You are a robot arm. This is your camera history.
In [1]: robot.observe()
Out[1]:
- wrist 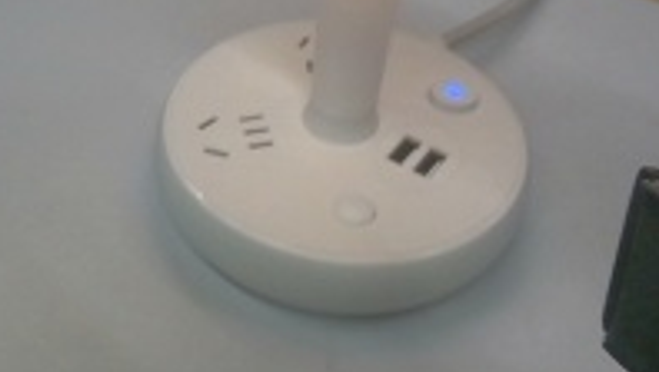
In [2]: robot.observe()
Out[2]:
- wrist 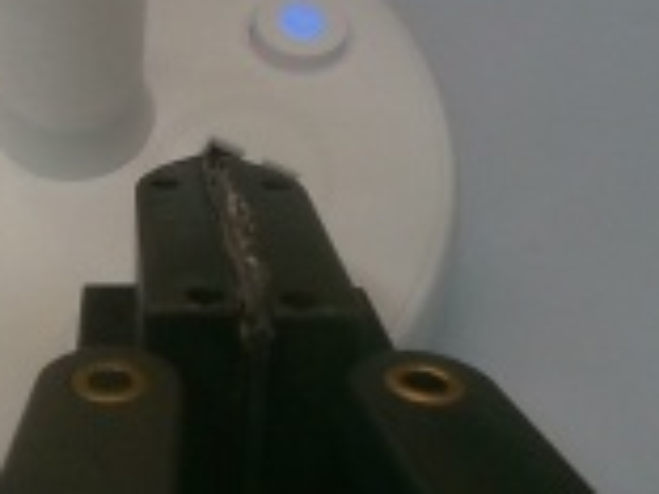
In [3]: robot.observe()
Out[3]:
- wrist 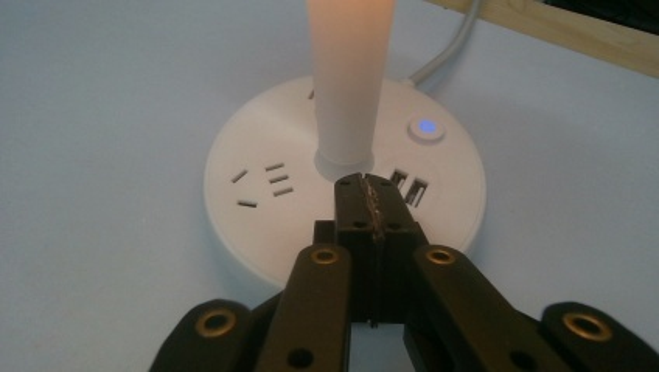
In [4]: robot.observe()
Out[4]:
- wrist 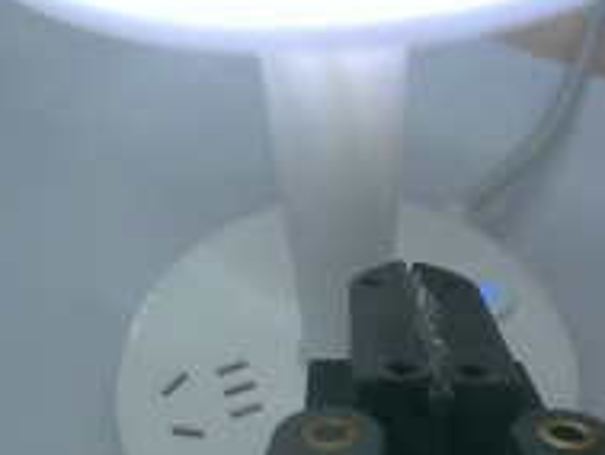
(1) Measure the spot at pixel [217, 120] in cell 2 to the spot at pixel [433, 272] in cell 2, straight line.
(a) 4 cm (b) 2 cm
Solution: (a) 4 cm
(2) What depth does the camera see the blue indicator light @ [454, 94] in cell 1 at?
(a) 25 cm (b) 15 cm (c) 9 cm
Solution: (a) 25 cm
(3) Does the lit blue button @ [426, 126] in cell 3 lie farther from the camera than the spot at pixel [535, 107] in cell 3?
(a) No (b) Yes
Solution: (a) No
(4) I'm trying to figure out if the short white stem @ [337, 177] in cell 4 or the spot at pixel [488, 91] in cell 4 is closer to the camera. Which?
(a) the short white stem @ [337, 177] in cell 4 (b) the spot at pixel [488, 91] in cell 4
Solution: (a) the short white stem @ [337, 177] in cell 4
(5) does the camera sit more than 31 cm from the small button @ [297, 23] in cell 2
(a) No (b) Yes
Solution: (a) No
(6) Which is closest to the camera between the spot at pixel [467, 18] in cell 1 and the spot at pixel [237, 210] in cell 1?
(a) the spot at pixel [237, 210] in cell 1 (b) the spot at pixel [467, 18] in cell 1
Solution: (a) the spot at pixel [237, 210] in cell 1
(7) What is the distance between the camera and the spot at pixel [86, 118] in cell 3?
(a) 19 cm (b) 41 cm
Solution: (a) 19 cm
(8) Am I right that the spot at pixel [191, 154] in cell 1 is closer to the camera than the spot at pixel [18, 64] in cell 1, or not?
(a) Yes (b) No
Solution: (a) Yes
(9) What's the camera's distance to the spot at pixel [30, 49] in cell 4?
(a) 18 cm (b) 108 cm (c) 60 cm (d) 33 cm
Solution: (d) 33 cm
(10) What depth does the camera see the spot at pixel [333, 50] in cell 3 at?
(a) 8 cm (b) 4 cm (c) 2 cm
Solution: (a) 8 cm
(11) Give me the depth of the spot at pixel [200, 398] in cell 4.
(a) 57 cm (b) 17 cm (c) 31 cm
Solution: (b) 17 cm
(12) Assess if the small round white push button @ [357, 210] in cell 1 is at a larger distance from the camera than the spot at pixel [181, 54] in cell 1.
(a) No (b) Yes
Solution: (a) No
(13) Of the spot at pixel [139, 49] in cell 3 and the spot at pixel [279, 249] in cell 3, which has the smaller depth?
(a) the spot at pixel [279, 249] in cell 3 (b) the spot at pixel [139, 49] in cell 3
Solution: (a) the spot at pixel [279, 249] in cell 3
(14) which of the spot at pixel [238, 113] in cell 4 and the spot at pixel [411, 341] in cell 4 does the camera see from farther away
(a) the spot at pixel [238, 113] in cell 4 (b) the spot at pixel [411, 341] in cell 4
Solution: (a) the spot at pixel [238, 113] in cell 4
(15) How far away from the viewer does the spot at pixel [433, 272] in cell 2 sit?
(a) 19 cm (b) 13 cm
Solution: (b) 13 cm
